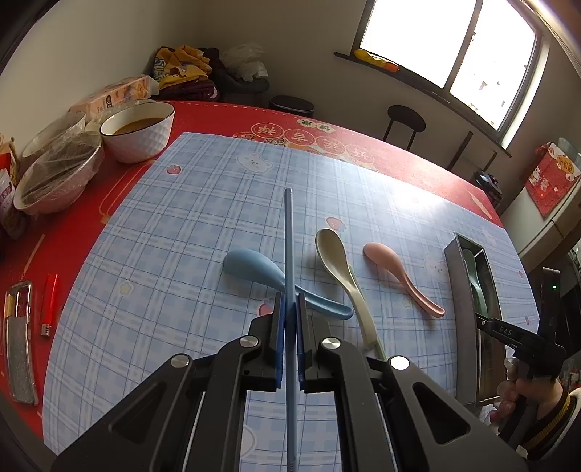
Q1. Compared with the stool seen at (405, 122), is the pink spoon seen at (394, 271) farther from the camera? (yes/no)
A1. No.

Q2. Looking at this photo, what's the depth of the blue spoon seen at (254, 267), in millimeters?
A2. 222 millimeters.

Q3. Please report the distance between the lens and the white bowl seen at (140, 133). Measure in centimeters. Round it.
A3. 26 centimeters.

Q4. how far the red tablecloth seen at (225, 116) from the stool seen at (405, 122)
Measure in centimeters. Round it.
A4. 107 centimeters.

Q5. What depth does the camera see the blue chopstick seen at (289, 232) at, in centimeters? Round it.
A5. 14 centimeters.

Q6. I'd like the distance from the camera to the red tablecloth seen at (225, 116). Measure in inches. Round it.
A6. 18 inches.

